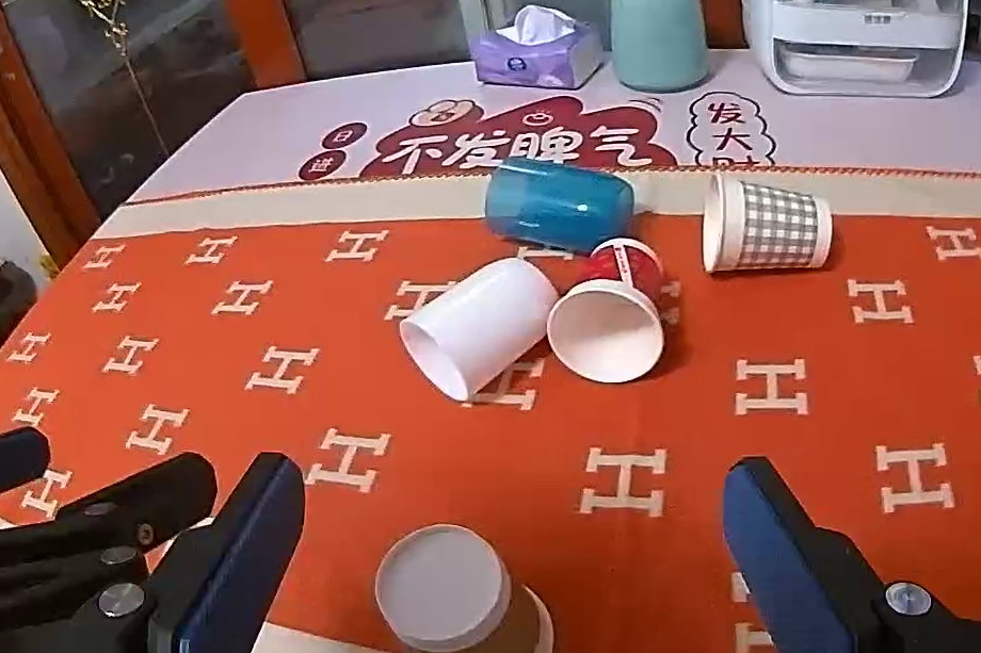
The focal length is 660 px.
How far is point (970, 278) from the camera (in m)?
0.43
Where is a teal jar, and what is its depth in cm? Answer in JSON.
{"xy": [658, 42], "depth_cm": 69.6}
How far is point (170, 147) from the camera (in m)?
1.20
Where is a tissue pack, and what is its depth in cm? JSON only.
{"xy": [546, 47], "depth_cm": 76.7}
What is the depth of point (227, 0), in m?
0.89
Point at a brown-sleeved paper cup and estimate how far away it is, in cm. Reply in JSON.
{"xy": [475, 633], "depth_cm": 23.9}
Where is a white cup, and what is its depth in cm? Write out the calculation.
Location: (493, 315)
Endpoints: (421, 371), (541, 273)
Span in pixels = sqrt((541 - 421)^2 + (371 - 273)^2) = 155 px
Physical span: about 10.7 cm
Distance = focal length * physical span / span in pixels = 660 * 10.7 / 155 = 45.6 cm
